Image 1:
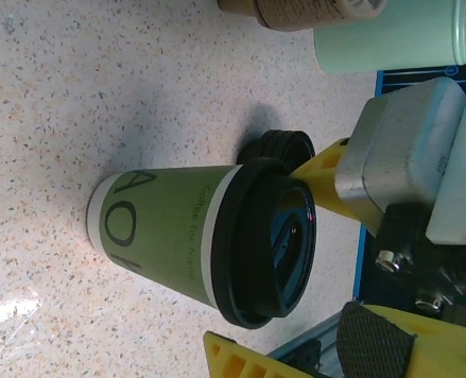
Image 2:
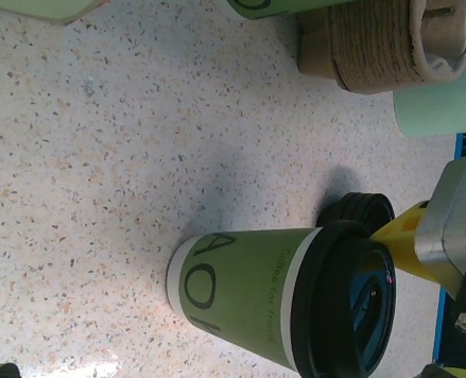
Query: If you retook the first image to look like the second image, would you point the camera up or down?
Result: Up.
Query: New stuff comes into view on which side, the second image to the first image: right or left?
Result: Right.
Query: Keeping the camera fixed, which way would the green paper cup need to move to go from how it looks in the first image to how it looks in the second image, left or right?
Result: Right.
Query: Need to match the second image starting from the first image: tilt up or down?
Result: Up.
